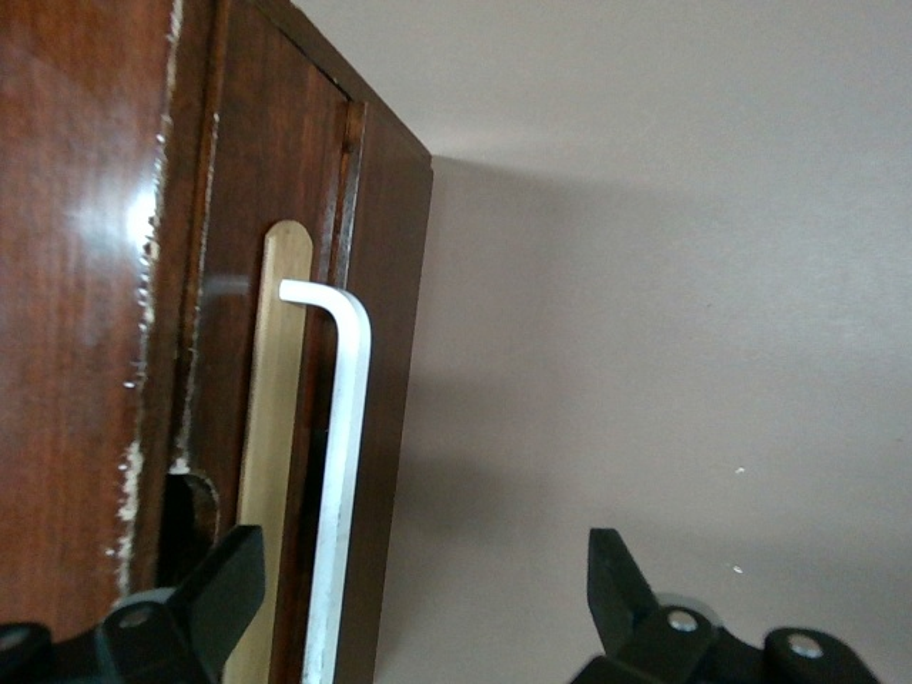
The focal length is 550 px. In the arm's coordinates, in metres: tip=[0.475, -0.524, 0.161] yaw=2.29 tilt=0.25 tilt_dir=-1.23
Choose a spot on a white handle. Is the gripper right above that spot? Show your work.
White handle: at (352, 355)
Spot straight below the gripper: (511, 452)
Offset right in the picture ≈ -0.030 m
Offset up in the picture ≈ 0.060 m
Picture right, in the arm's axes = (cos(yaw), sin(yaw)) = (cos(2.29), sin(2.29)) = (-0.659, 0.752)
Picture up, in the arm's axes = (-sin(yaw), cos(yaw)) = (-0.752, -0.659)
Move = offset right × picture right + offset up × picture up = -0.030 × (-0.659, 0.752) + 0.060 × (-0.752, -0.659) = (-0.025, -0.062) m
New position = tip + move = (0.475, -0.524) + (-0.025, -0.062) = (0.450, -0.586) m
Length of the move = √((-0.025)² + (-0.062)²) = 0.067 m
Lined up (within 0.02 m)? 0.067 ≥ 0.02, so no
